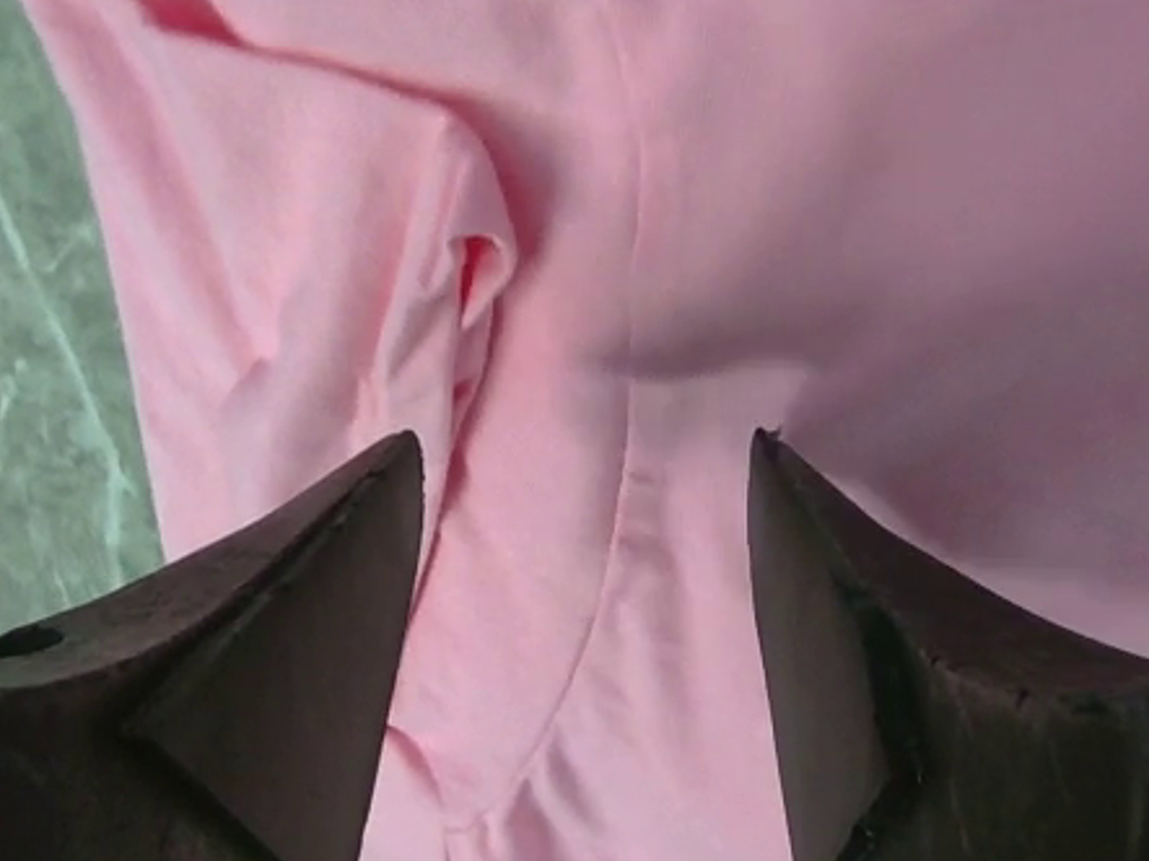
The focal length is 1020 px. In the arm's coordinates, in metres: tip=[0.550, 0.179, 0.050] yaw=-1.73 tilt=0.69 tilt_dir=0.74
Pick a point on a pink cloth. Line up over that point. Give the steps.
Pink cloth: pixel (927, 97)
Where the gripper would land: (688, 371)
Gap right in the image ≈ 0.034 m
Gap up in the image ≈ 0.052 m
Image right, in the arm's axes = (cos(yaw), sin(yaw)) = (cos(-1.73), sin(-1.73)) = (-0.159, -0.987)
Image up, in the arm's axes = (-sin(yaw), cos(yaw)) = (0.987, -0.159)
Move = gap right · image right + gap up · image up = 0.034 · (-0.159, -0.987) + 0.052 · (0.987, -0.159) = (0.046, -0.042) m
Goal = tip + move = (0.550, 0.179) + (0.046, -0.042) = (0.596, 0.137) m
Length of the move = √(0.046² + (-0.042)²) = 0.062 m
Lined up already (within 0.02 m)? 0.062 ≥ 0.02, so no
